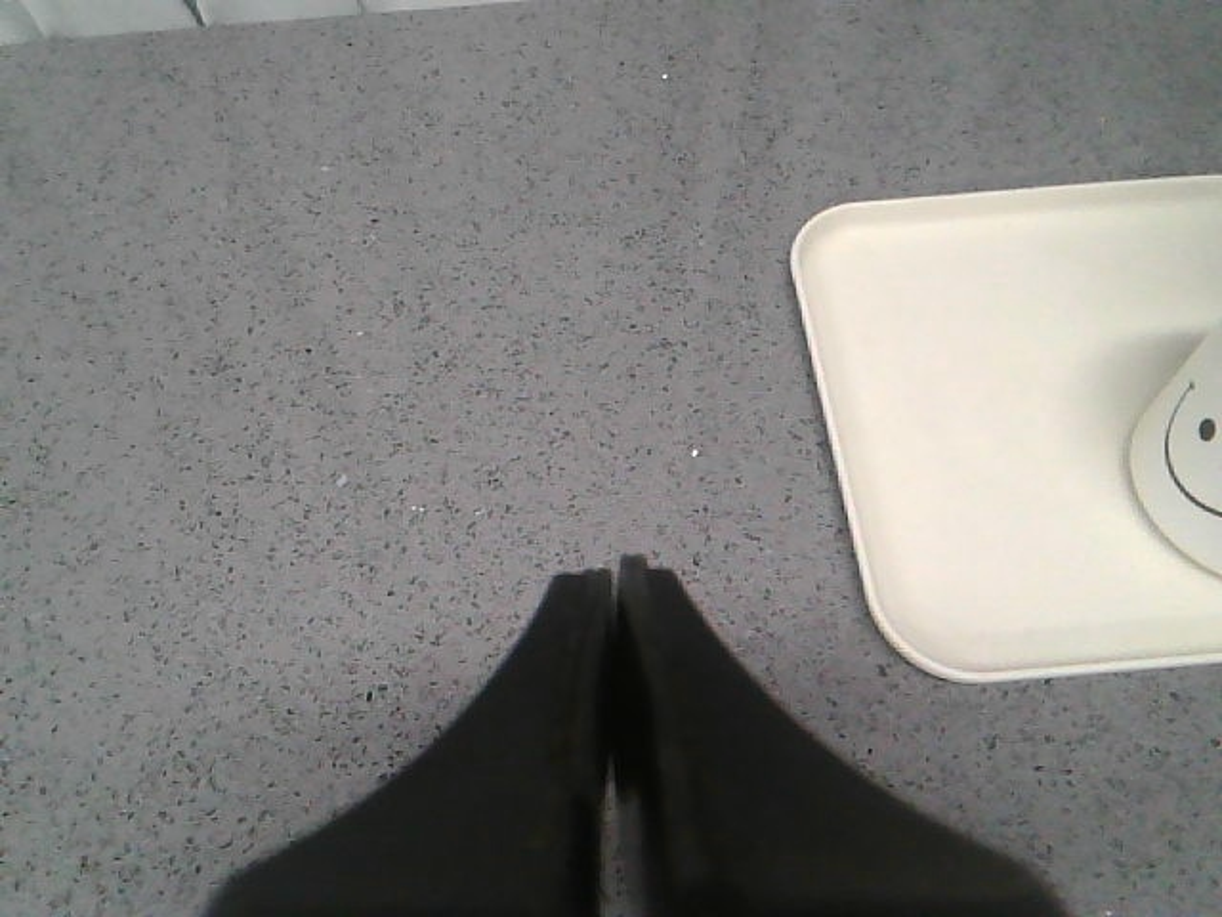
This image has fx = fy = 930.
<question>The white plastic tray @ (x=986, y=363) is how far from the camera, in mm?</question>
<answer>400</answer>
